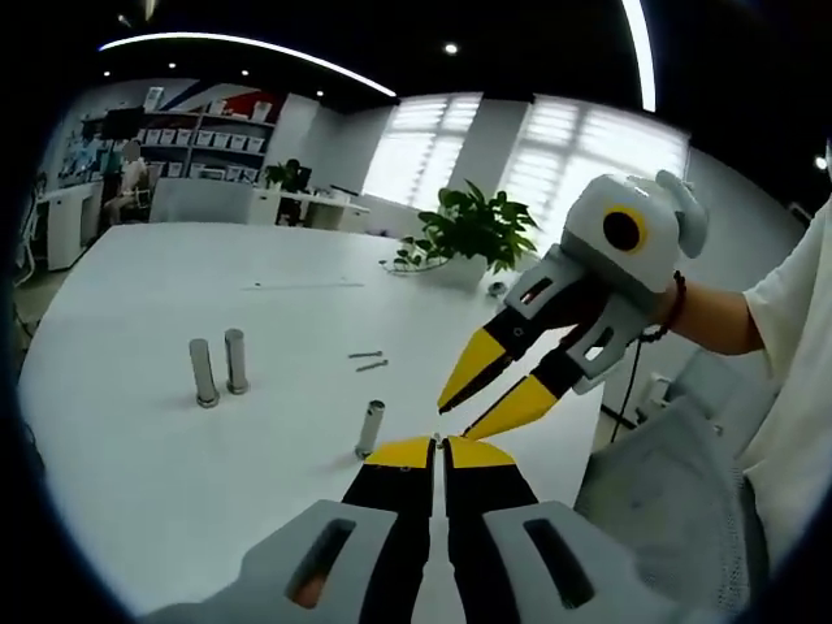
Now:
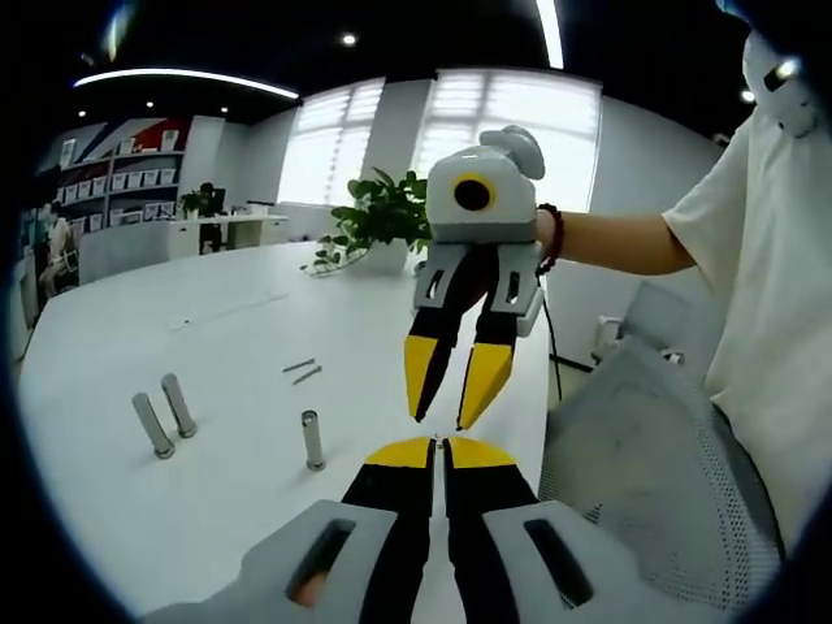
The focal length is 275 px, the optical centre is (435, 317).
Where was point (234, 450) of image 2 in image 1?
[283, 418]
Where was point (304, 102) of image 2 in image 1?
[401, 102]
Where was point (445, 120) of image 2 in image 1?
[537, 146]
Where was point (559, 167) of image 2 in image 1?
hidden
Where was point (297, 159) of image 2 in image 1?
[387, 156]
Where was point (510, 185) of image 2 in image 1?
moved
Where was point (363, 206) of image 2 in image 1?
[450, 215]
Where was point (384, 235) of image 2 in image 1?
[466, 249]
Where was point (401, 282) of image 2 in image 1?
[473, 298]
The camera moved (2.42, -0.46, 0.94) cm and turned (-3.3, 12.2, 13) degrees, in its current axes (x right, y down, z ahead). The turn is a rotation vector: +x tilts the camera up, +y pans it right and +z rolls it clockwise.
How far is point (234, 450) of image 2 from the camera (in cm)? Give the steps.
In image 1: (283, 418)
Lens distortion: too large to triangulate
Depth by eye ≈ 18.4 cm
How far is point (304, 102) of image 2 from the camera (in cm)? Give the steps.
In image 1: (401, 102)
Lens distortion: too large to triangulate
Depth by eye ≈ 298.0 cm
